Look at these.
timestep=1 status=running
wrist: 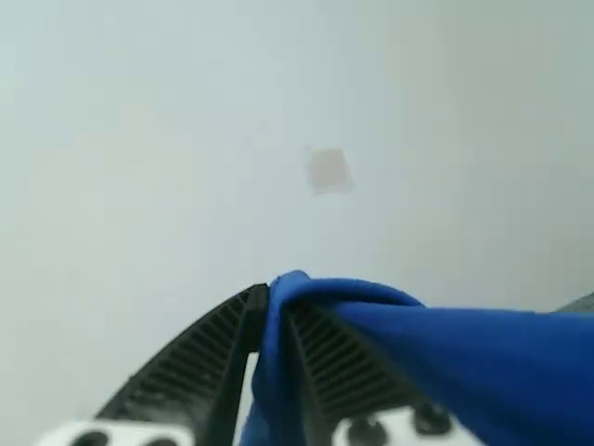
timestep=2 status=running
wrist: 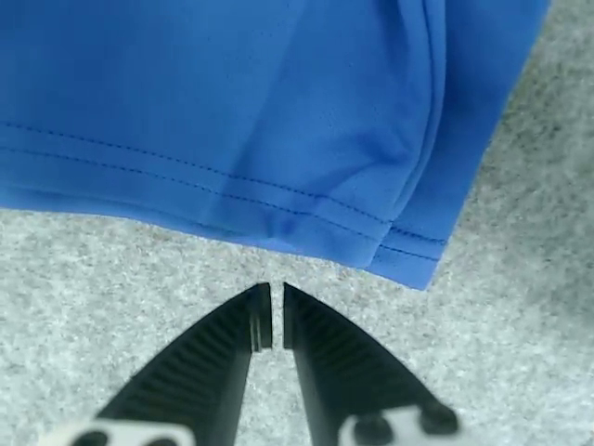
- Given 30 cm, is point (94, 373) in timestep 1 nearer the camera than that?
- No
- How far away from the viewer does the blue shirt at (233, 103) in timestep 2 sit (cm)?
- 12.5 cm from the camera.
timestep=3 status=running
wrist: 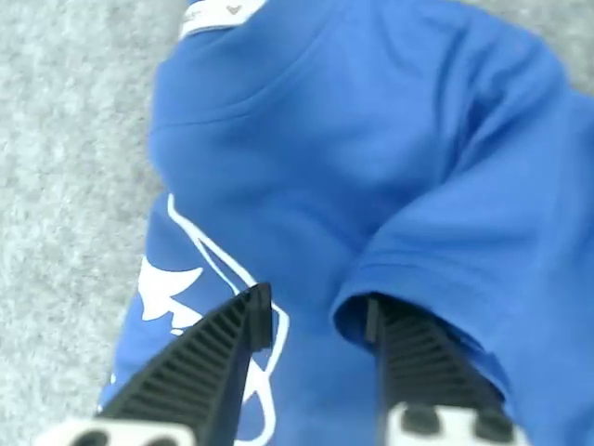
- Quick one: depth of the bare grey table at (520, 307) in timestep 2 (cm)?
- 17.8 cm or so.
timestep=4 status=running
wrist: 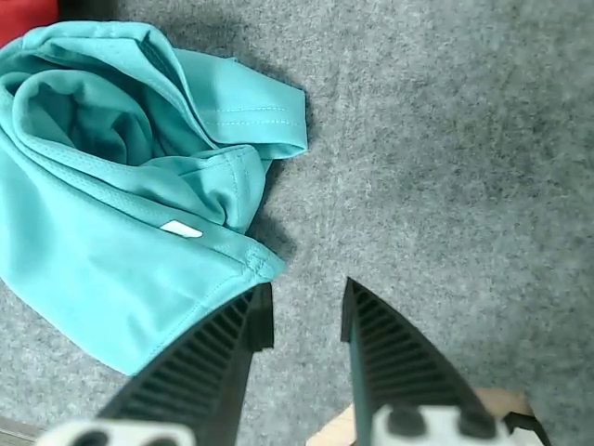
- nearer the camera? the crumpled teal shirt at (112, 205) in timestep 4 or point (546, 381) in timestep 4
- The crumpled teal shirt at (112, 205) in timestep 4.
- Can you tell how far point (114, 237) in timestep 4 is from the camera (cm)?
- Estimated at 17.6 cm.
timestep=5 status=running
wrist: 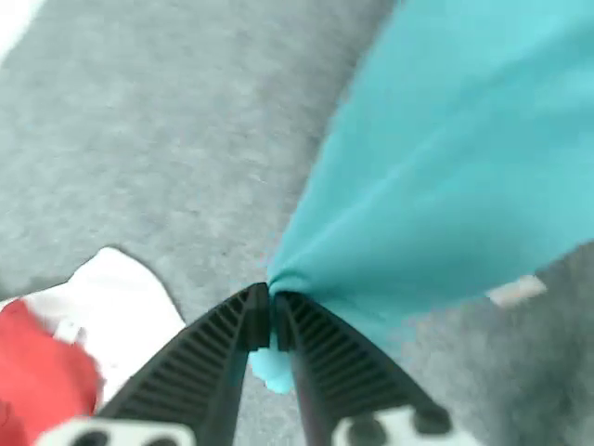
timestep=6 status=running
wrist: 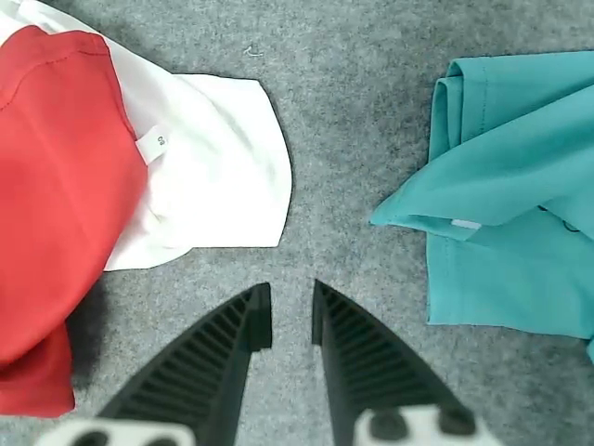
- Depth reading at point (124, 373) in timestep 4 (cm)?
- Point (124, 373) in timestep 4 sits about 24.3 cm away.
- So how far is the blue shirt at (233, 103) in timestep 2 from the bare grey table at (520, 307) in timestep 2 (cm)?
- roughly 14.4 cm
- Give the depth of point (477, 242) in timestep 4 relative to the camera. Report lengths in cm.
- It's roughly 21.5 cm from the lens.
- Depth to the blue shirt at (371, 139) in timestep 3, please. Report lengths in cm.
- The depth is 13.4 cm.
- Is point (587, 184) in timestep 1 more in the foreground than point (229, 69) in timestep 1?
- No
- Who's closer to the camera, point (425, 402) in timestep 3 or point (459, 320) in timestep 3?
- Point (425, 402) in timestep 3 is the nearer one.
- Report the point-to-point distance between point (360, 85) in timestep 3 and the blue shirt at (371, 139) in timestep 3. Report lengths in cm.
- Close to 1.7 cm.
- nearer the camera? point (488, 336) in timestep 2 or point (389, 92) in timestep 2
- It looks like point (389, 92) in timestep 2 is nearer.
